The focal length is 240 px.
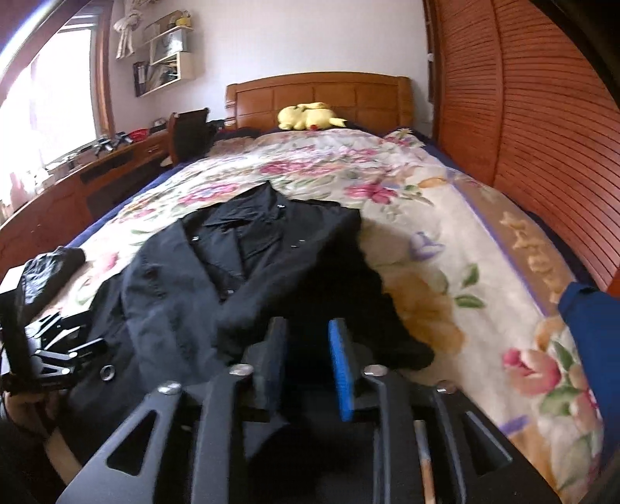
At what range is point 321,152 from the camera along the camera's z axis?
3.862ft

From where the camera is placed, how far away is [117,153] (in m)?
1.05

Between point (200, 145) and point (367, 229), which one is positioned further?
point (200, 145)

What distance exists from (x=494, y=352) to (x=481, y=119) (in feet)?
3.38

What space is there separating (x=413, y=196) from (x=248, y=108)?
160.7cm

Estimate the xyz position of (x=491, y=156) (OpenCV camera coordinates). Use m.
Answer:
(0.746, -0.434, 0.681)

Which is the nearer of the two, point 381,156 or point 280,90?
point 381,156

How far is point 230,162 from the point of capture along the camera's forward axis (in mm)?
1108

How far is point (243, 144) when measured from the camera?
55.09 inches

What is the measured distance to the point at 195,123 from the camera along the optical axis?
1.23 m

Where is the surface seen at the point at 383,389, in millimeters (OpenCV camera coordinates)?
(23, 40, 65)

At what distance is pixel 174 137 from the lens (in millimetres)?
1074

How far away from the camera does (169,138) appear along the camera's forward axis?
105.6 cm

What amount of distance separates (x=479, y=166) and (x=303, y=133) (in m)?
1.09

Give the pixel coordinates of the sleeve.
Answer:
[310, 279]

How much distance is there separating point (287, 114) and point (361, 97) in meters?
0.58

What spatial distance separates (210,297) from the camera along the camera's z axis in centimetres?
28.4

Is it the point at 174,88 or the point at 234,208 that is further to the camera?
the point at 174,88
